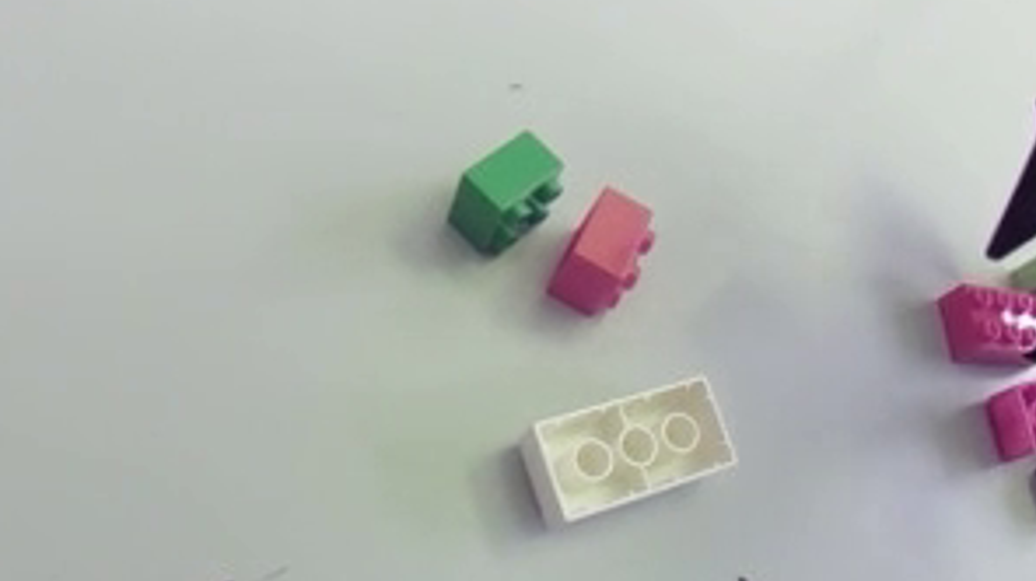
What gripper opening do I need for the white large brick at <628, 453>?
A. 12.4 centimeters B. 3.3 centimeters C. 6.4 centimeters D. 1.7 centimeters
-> B.
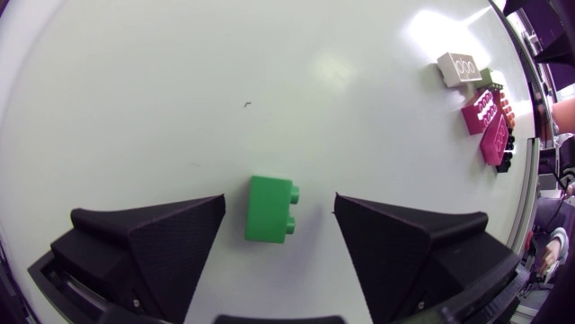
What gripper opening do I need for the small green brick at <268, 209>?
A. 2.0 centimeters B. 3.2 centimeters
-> A.
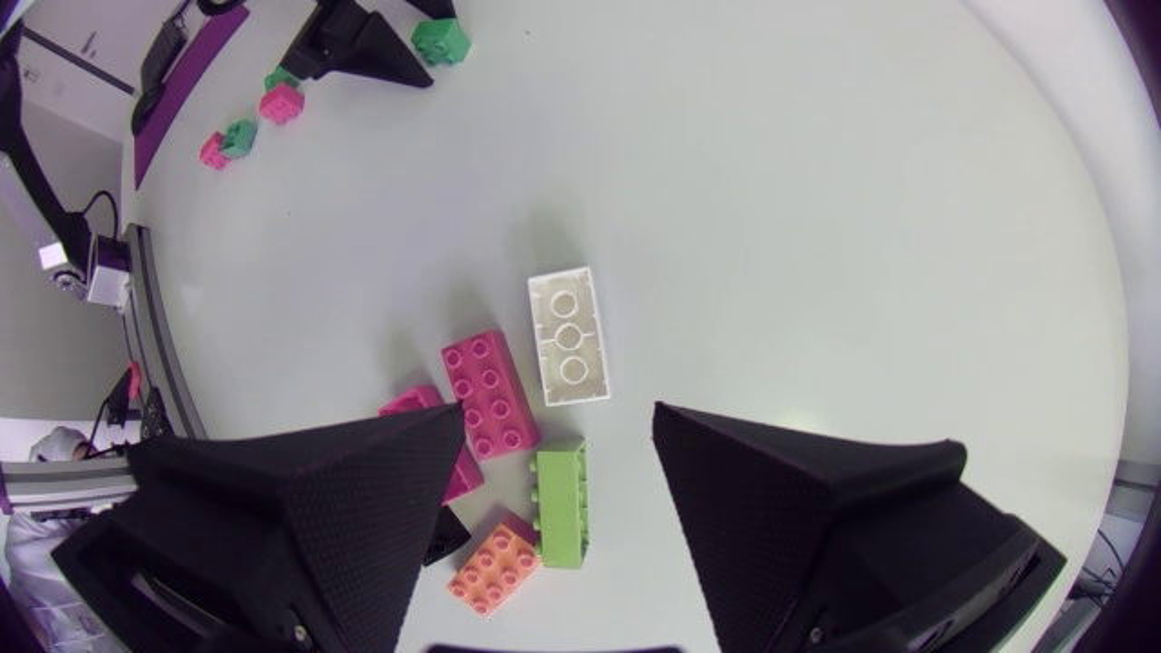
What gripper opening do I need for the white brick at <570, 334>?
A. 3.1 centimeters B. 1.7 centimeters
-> A.
